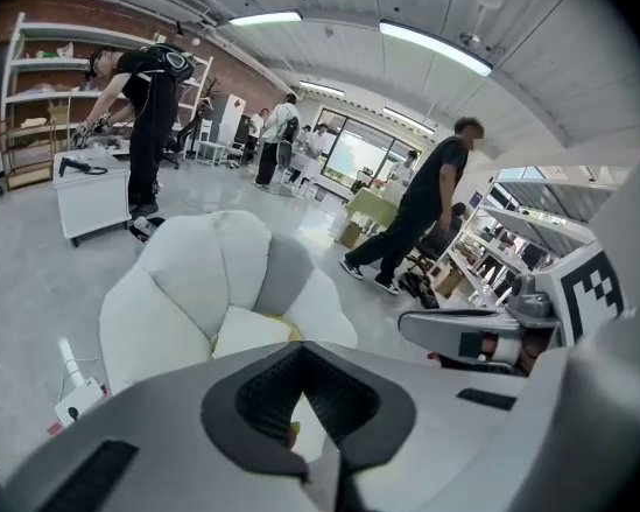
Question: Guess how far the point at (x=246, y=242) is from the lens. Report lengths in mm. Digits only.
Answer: 558

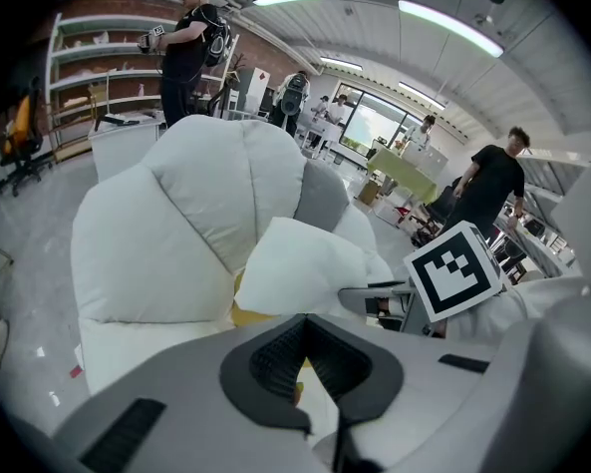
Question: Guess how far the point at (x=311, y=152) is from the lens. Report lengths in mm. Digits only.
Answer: 3345

